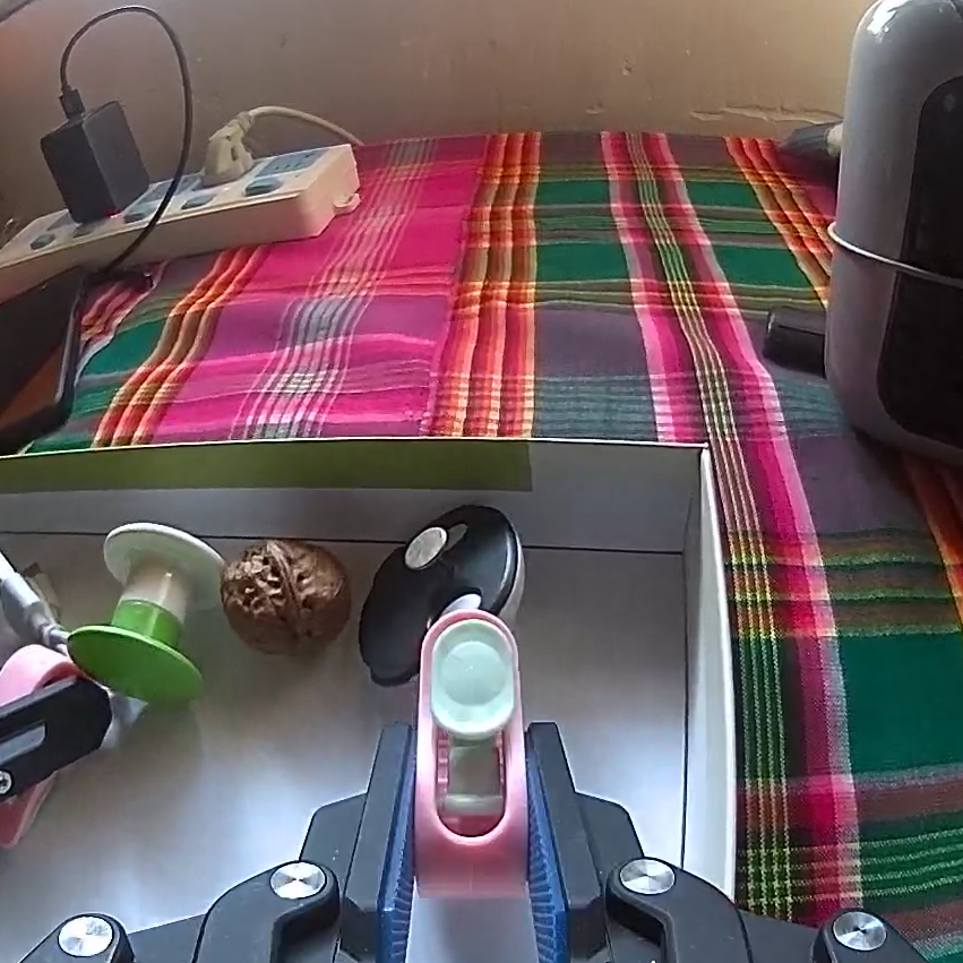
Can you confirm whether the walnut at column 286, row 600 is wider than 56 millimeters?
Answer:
No
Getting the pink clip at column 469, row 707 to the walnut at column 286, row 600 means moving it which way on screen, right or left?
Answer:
Left
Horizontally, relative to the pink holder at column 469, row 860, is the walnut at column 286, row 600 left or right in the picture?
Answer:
Left
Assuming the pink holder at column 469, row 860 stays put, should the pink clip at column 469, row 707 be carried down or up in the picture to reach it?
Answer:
Down
